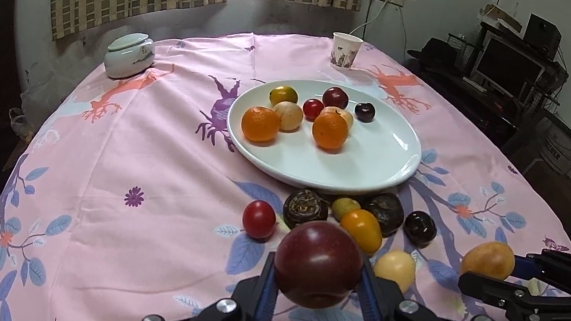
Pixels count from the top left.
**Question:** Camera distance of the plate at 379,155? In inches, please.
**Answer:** 13.0 inches

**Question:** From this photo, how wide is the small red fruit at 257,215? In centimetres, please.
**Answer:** 2.8 centimetres

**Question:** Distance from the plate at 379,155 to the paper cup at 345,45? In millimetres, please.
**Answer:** 332 millimetres

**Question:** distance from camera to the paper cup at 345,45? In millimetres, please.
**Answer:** 503 millimetres

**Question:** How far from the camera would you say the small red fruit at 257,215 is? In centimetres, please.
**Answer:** 20.9 centimetres

